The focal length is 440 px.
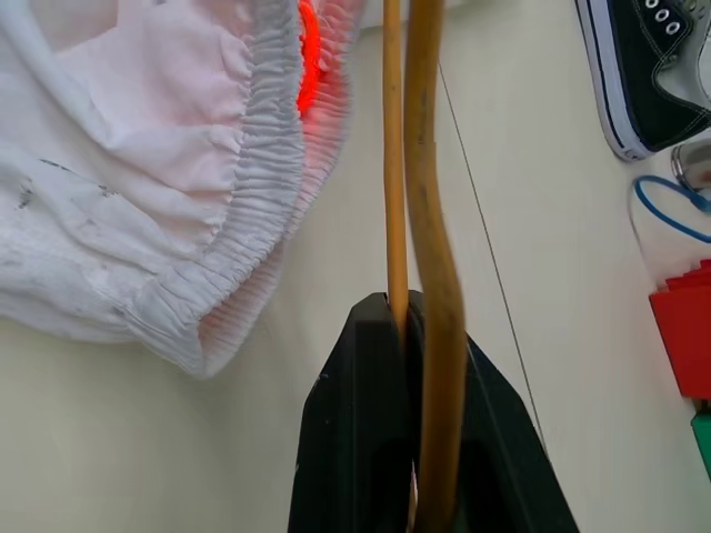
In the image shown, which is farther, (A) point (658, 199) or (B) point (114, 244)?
(A) point (658, 199)

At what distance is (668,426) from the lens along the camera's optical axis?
0.40 m

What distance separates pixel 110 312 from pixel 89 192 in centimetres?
3.5

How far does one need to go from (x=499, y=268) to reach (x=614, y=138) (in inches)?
9.20

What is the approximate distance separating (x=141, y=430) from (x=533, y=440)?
141 mm

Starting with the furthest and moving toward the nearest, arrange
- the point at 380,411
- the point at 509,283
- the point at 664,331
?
1. the point at 664,331
2. the point at 509,283
3. the point at 380,411

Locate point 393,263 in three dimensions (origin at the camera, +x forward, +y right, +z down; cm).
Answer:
(8.5, 0.8, 0.0)

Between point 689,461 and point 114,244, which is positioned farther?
point 689,461

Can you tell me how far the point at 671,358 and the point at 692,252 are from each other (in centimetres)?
14.7

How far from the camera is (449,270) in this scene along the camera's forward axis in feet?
0.22

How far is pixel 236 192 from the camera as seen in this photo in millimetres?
114

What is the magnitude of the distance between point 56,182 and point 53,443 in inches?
3.30

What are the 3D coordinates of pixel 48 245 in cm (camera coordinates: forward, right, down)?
(12.3, -8.5, -0.6)

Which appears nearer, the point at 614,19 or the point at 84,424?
the point at 84,424

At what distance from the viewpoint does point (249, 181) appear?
112 mm

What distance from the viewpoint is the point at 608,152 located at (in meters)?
0.43

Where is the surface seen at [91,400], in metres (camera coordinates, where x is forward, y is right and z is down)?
(0.146, -0.087, 0.045)

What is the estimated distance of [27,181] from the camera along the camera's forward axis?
12.5 cm

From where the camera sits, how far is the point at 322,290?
0.678 ft

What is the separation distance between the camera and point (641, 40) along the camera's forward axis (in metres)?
0.43

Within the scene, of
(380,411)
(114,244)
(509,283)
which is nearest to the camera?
(380,411)

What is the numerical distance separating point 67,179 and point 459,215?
229 millimetres

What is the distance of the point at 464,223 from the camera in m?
0.30
